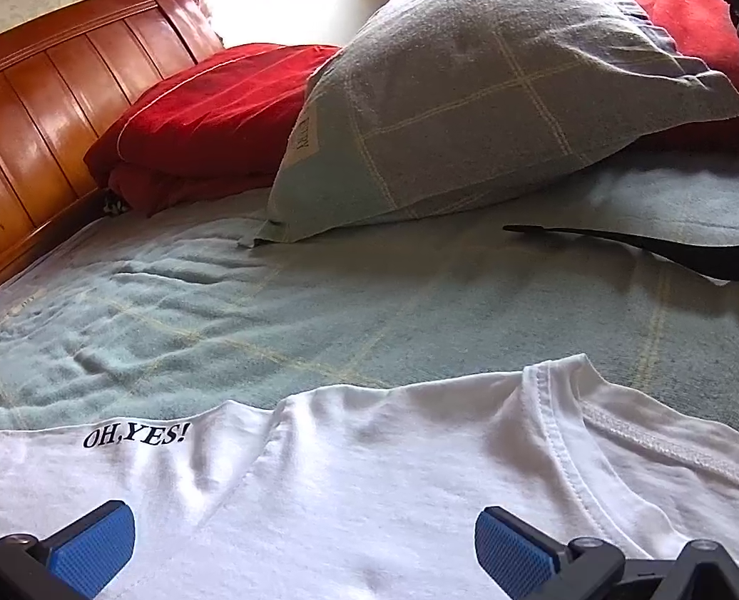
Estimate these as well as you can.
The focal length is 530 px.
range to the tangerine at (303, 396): Tangerine not found.
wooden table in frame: 0.
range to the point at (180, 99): 87 centimetres.
